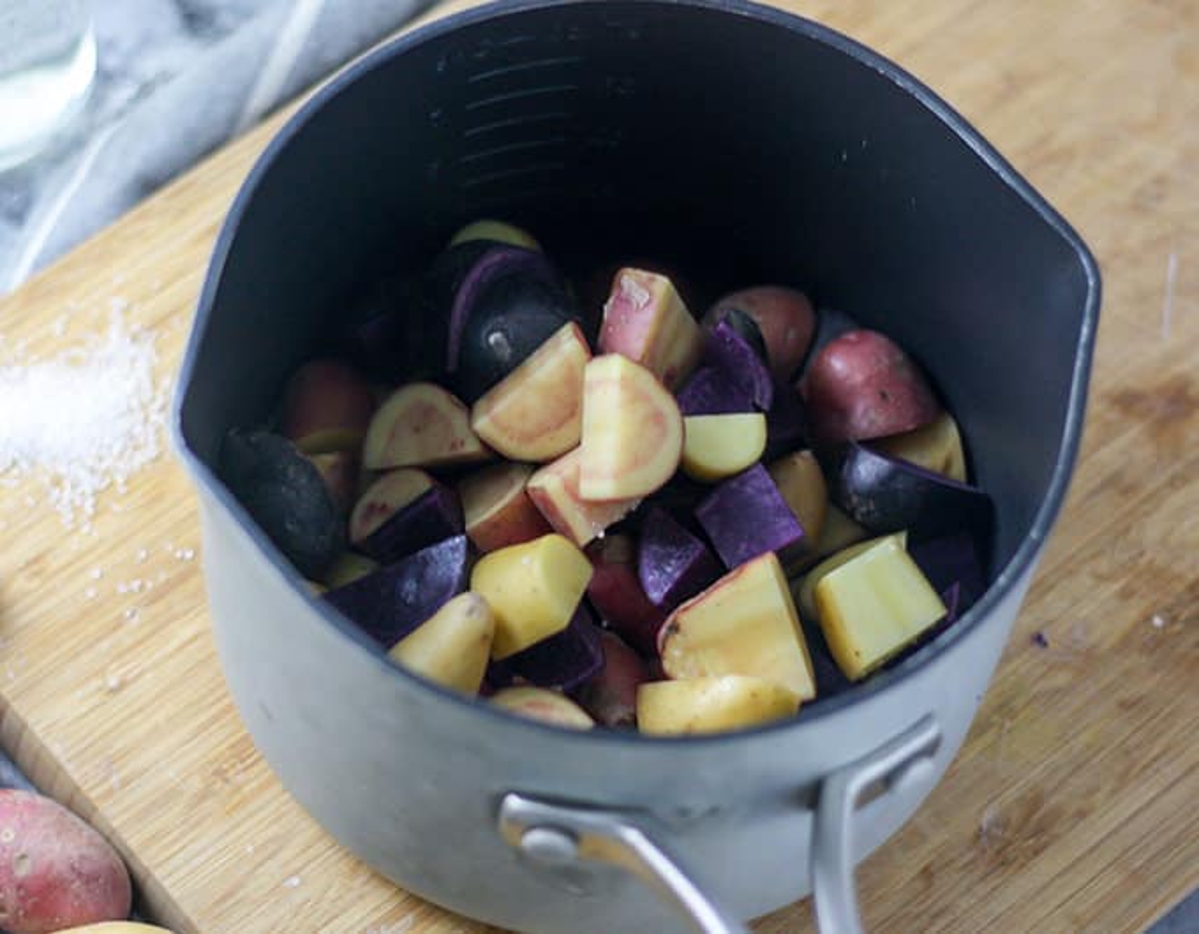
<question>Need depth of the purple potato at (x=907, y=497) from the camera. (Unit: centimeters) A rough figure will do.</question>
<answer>71cm</answer>
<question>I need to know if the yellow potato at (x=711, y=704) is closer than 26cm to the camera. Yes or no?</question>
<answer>no</answer>
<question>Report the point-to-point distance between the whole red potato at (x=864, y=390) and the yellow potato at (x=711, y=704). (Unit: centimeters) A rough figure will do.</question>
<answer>12cm</answer>
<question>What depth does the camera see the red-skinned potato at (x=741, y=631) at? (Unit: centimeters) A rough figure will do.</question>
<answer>67cm</answer>
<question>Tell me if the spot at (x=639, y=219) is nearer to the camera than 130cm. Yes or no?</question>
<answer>yes</answer>
